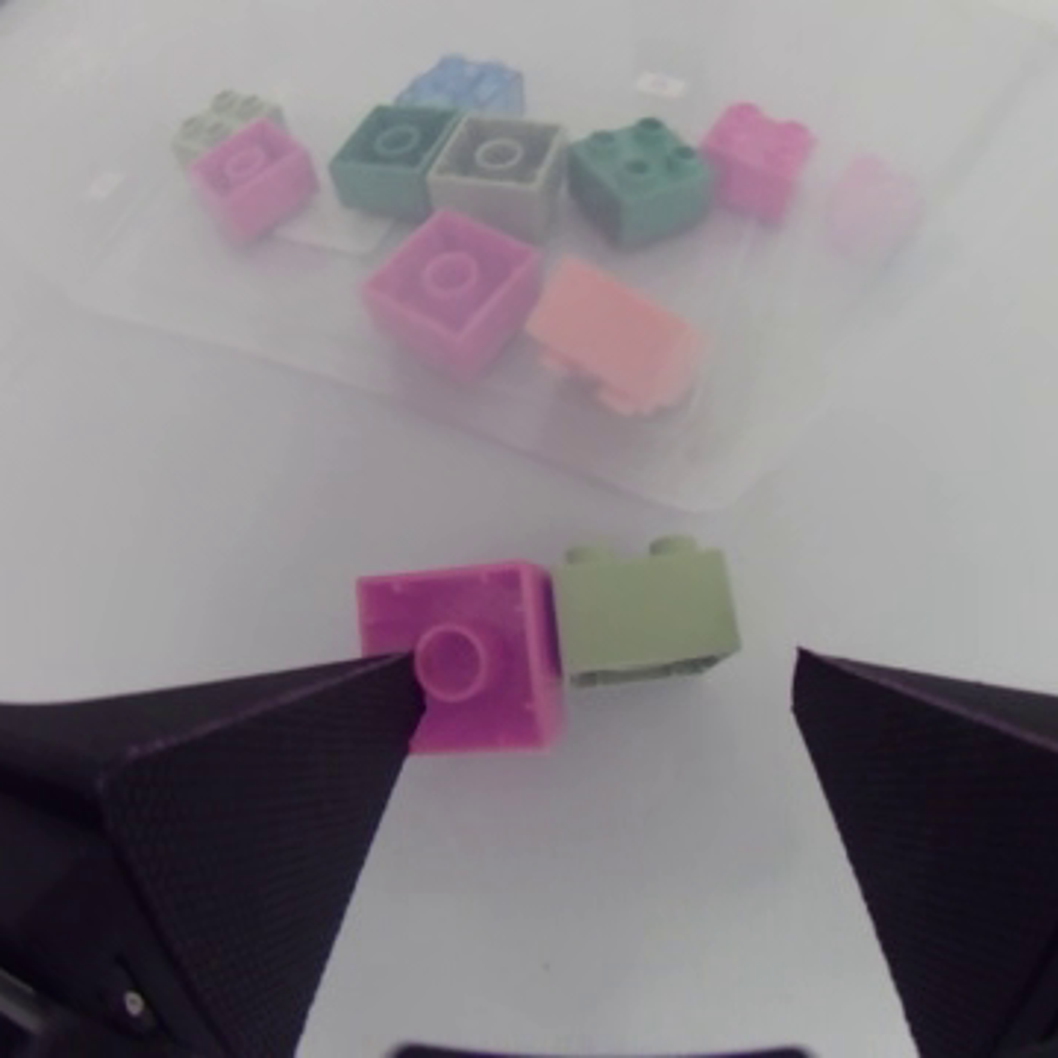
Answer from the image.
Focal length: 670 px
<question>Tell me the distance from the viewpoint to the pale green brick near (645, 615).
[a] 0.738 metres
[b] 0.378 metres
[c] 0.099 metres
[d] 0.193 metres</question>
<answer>c</answer>
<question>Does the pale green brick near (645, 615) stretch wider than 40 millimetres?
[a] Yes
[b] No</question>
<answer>b</answer>
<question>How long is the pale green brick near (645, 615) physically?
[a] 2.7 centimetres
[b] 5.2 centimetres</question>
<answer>a</answer>
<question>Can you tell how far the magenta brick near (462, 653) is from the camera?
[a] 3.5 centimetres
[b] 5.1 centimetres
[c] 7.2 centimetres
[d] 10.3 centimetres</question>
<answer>d</answer>
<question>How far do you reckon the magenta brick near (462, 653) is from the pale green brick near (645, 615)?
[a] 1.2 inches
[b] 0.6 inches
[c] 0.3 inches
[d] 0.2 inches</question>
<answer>a</answer>
